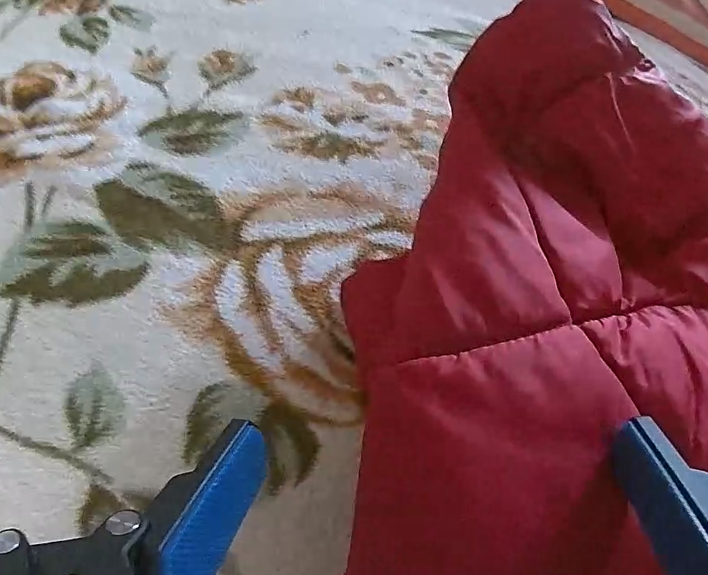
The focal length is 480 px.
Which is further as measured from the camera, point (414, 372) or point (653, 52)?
point (653, 52)

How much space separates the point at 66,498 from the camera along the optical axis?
13.1cm

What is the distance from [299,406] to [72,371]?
0.087m

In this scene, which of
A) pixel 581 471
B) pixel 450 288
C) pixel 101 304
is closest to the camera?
pixel 581 471

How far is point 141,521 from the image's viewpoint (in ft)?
0.250

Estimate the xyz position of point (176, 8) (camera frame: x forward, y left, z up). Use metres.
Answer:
(0.273, 0.130, 0.187)

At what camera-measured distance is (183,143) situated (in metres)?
0.215

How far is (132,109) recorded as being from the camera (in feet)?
0.721

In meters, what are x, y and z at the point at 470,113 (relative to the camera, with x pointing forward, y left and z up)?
(0.177, -0.044, 0.069)

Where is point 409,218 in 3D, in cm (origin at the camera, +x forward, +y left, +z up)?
(21.5, -2.5, 3.1)

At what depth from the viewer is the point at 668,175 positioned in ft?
0.497

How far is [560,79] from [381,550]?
0.176 meters

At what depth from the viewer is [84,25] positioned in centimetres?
25.3

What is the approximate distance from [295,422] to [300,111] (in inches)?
6.17

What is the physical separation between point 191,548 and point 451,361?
0.078 meters

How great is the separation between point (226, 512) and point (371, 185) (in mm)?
161

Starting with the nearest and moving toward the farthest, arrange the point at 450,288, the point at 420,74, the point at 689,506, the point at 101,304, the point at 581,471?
the point at 689,506 < the point at 581,471 < the point at 450,288 < the point at 101,304 < the point at 420,74

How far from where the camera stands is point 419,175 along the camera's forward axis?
23.0 cm

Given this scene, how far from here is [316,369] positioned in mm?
172

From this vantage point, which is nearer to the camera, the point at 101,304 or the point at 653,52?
the point at 101,304

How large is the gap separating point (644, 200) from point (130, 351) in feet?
0.647

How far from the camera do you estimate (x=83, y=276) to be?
0.563ft

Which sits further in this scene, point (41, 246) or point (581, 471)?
point (41, 246)
